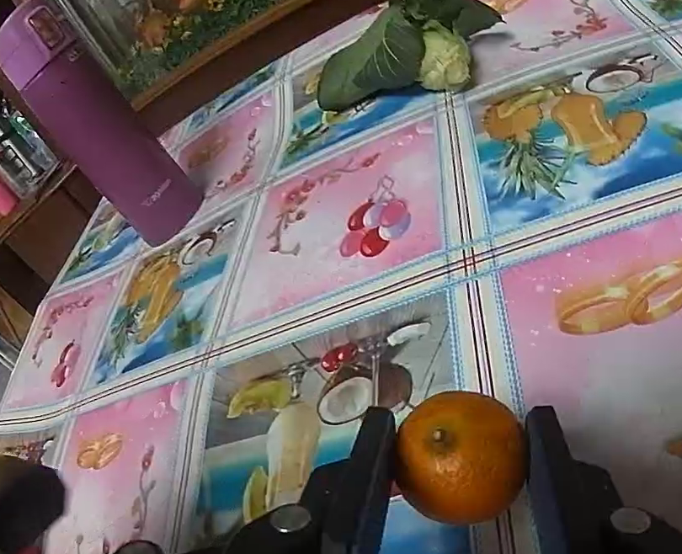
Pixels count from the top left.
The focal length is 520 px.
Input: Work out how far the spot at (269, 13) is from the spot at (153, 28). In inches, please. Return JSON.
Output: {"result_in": 14}
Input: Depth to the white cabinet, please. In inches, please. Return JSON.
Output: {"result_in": null}
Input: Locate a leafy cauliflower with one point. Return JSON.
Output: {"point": [408, 50]}
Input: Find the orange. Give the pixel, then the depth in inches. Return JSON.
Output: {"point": [460, 456], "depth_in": 4}
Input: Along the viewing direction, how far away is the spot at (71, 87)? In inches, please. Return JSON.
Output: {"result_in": 13}
